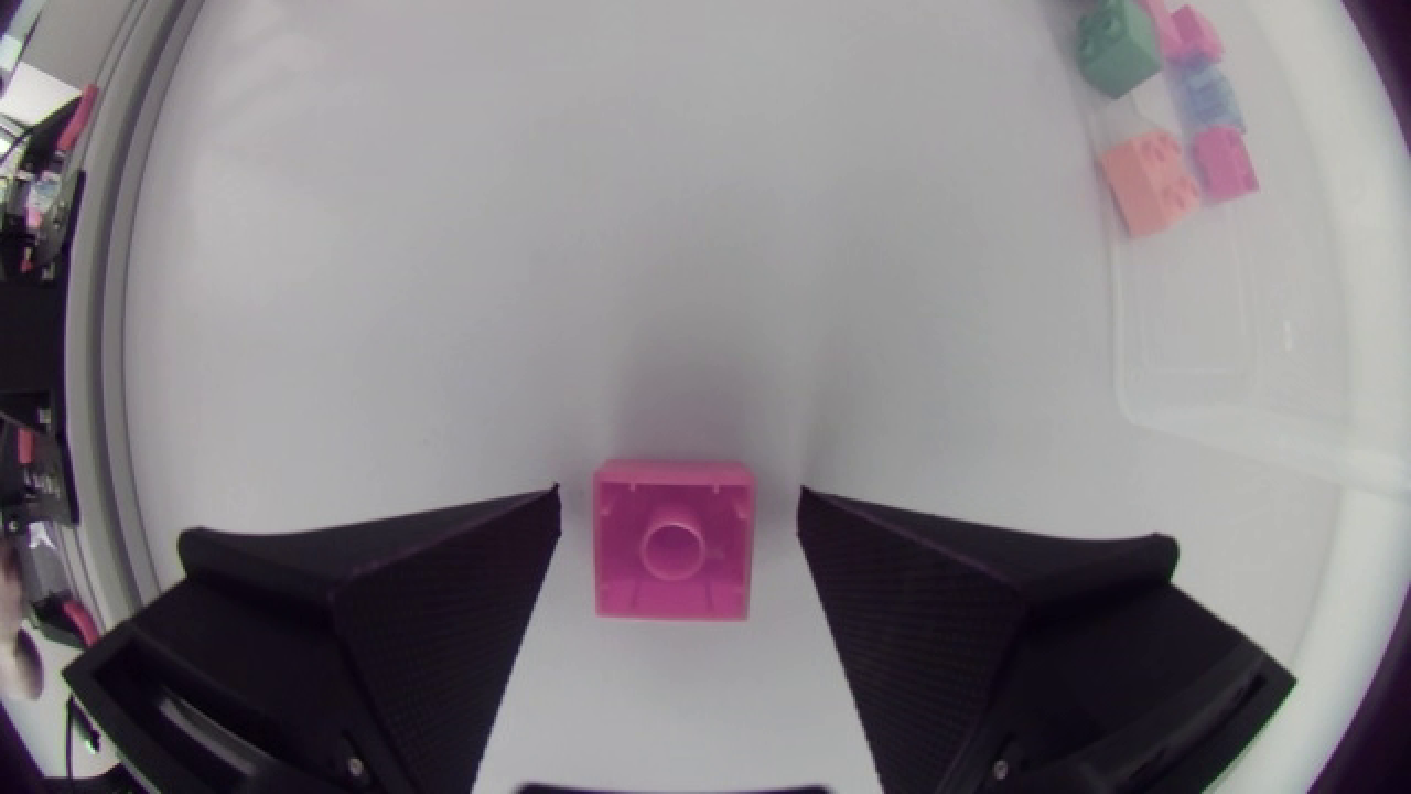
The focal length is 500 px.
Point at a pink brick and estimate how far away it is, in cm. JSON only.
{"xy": [673, 508], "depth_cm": 9.9}
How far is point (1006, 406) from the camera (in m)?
0.118
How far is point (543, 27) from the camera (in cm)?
11.7
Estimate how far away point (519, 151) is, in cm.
11.7
